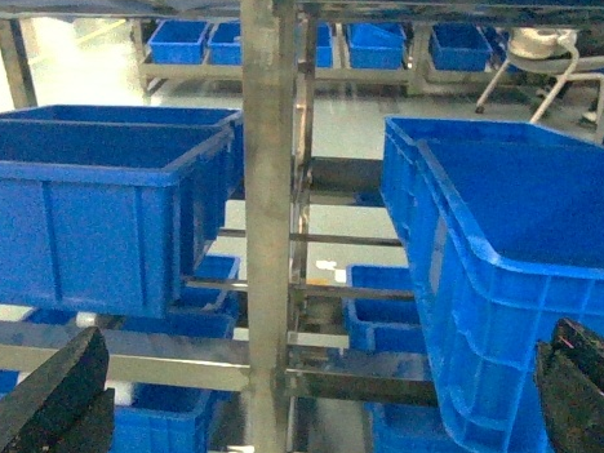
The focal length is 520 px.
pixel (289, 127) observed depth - 41 centimeters.
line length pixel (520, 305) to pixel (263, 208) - 21 centimeters.
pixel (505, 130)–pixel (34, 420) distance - 125 centimeters.
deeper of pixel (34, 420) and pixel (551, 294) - Pixel (551, 294).
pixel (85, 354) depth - 9 centimeters.
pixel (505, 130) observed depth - 119 centimeters.
